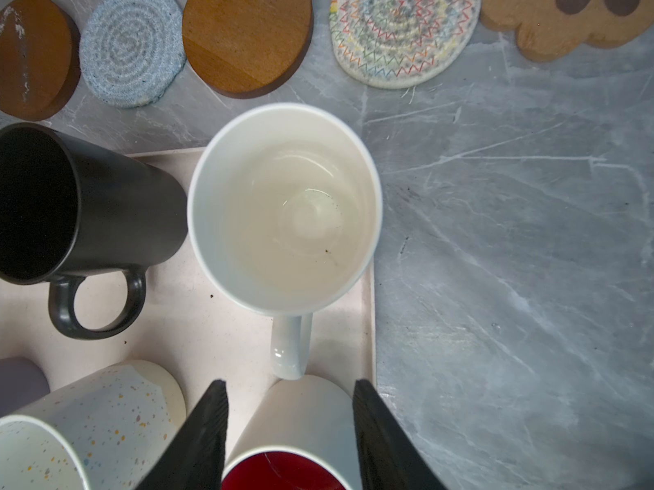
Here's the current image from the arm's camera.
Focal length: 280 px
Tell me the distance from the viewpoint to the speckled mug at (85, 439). 147 millimeters
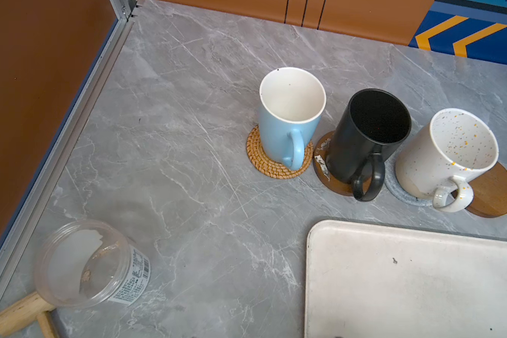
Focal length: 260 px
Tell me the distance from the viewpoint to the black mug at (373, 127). 374 millimeters
